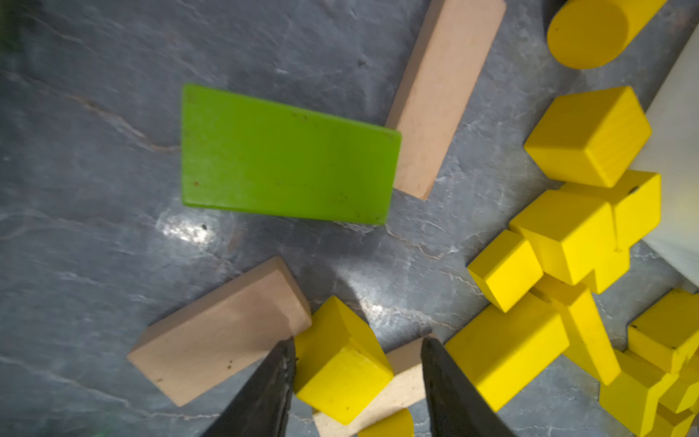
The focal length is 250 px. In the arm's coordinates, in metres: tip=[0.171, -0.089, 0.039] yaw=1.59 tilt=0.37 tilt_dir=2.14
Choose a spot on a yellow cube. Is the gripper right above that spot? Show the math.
Yellow cube: at (340, 363)
Spot straight below the gripper: (352, 354)
Error right in the image ≈ -0.006 m
Error up in the image ≈ 0.001 m
Image right, in the arm's axes = (cos(yaw), sin(yaw)) = (cos(1.59), sin(1.59)) = (-0.019, 1.000)
Image up, in the arm's axes = (-sin(yaw), cos(yaw)) = (-1.000, -0.019)
Move = error right × image right + error up × image up = -0.006 × (-0.019, 1.000) + 0.001 × (-1.000, -0.019) = (-0.001, -0.006) m
New position = tip + move = (0.171, -0.089) + (-0.001, -0.006) = (0.170, -0.095) m
Distance to move = √((-0.001)² + (-0.006)²) = 0.006 m
Lined up (within 0.02 m)? 0.006 < 0.02, so yes
